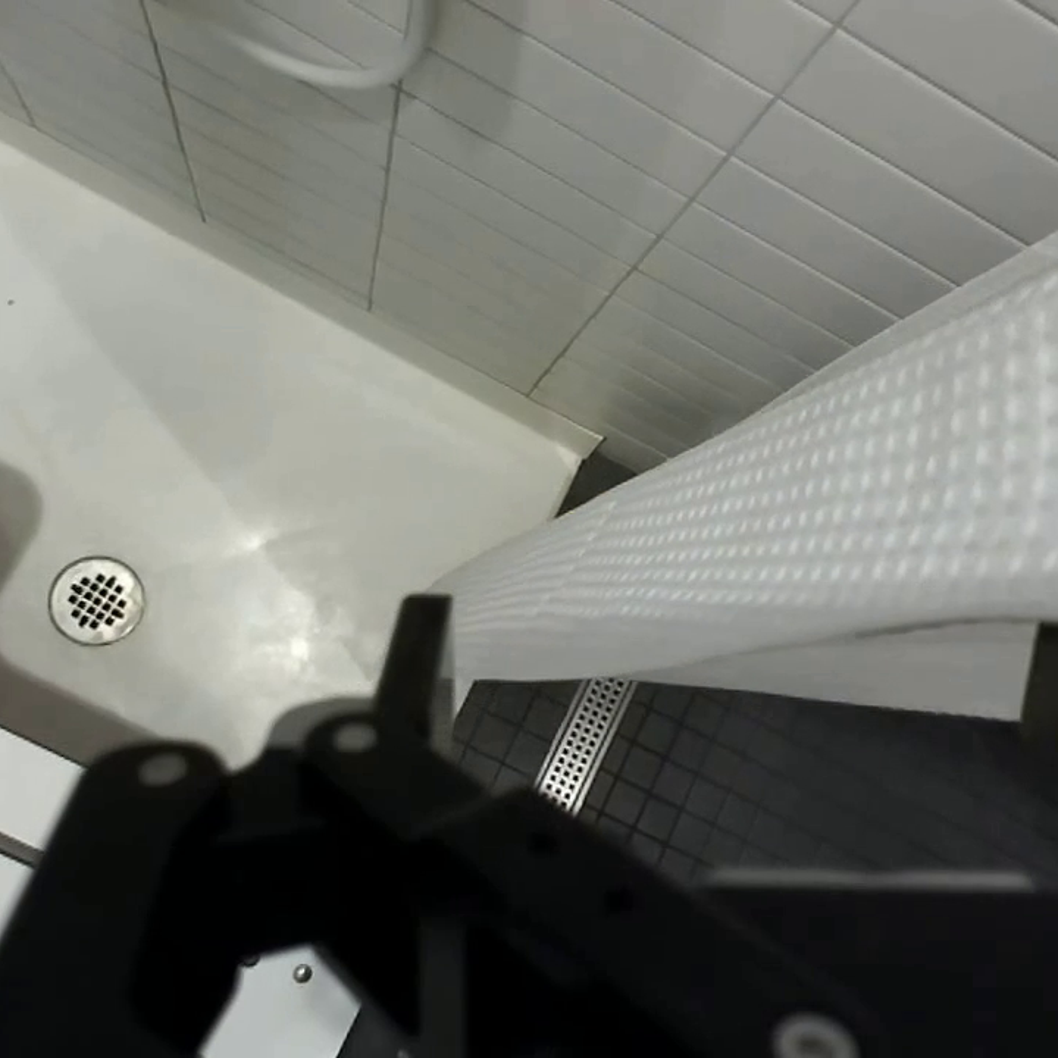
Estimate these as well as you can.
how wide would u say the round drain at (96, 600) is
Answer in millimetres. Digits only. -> 128
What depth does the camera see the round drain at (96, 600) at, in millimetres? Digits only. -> 1512
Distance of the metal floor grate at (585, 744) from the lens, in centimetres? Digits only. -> 153.1
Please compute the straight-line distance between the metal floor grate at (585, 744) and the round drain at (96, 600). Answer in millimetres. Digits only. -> 717
